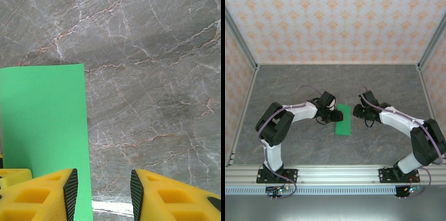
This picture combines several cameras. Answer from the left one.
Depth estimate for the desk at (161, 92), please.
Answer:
145 millimetres
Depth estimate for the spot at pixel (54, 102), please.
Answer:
171 millimetres
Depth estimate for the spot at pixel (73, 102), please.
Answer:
169 millimetres
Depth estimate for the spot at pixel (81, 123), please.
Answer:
167 millimetres
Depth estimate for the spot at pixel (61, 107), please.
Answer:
170 millimetres
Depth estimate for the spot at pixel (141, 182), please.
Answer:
75 millimetres
